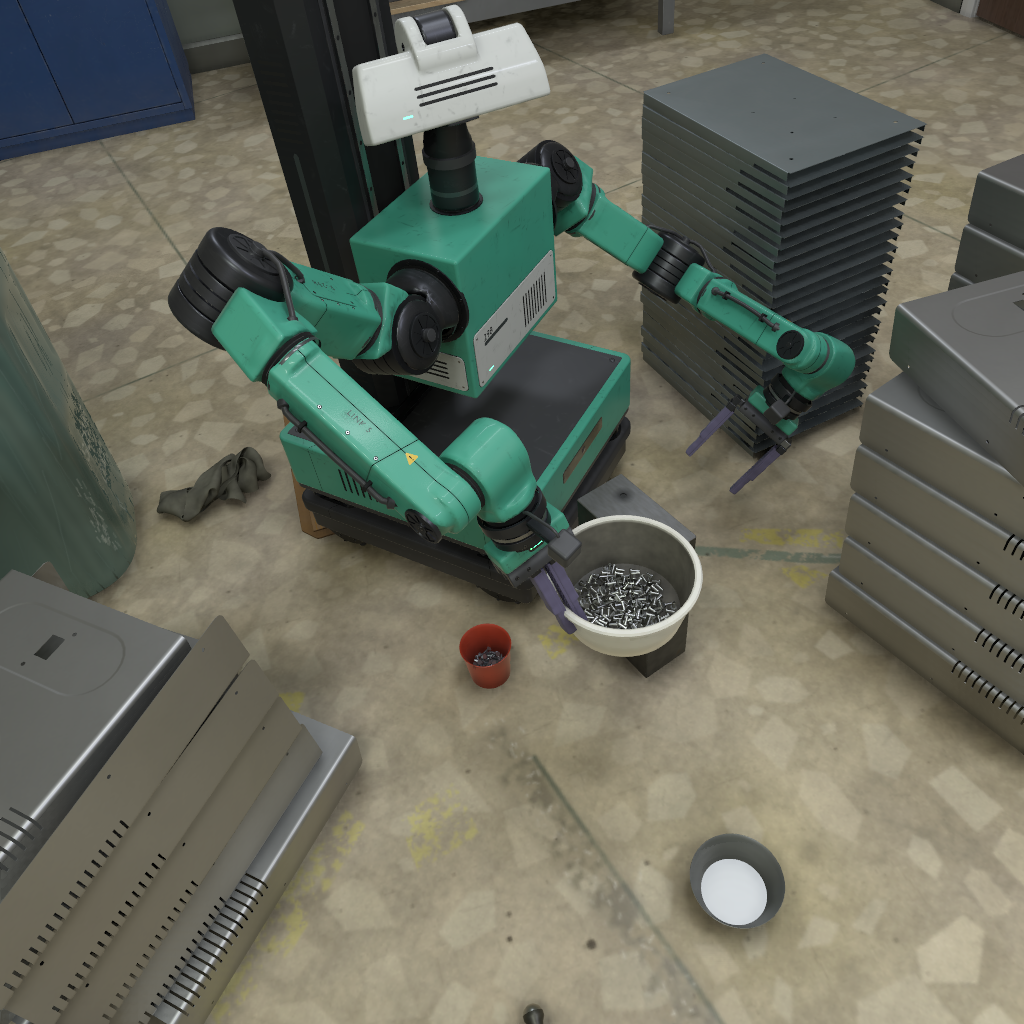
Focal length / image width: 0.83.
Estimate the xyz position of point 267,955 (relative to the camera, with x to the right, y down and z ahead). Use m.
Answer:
(-0.298, 0.540, 1.042)

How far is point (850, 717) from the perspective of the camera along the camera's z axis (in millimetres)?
1184

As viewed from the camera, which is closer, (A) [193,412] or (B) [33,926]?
(B) [33,926]

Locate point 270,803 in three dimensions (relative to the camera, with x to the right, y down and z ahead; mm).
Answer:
(-295, 357, 1047)

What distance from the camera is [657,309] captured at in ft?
5.352

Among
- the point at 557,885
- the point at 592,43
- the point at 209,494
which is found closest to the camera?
the point at 557,885

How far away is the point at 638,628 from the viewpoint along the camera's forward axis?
0.891 m

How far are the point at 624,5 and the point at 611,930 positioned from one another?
333.0cm

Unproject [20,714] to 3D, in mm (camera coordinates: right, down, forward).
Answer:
(-474, 195, 826)

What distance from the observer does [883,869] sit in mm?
1043

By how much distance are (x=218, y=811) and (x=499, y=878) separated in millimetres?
360

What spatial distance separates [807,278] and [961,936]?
0.927 metres

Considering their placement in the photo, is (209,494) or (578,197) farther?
(209,494)

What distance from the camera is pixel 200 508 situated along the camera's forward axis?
1.562 m

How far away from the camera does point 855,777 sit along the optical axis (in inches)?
44.29

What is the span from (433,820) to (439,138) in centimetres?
86.0

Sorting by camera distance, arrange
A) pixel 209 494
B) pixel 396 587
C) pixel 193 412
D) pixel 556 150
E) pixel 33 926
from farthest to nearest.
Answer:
pixel 193 412 → pixel 209 494 → pixel 396 587 → pixel 556 150 → pixel 33 926

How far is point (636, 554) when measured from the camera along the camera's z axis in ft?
3.364

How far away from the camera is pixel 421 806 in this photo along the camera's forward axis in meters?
1.153

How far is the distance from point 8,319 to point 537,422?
76.6 centimetres

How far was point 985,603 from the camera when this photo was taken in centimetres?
104.7

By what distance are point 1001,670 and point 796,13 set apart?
281.3cm

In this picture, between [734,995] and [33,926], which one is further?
[734,995]
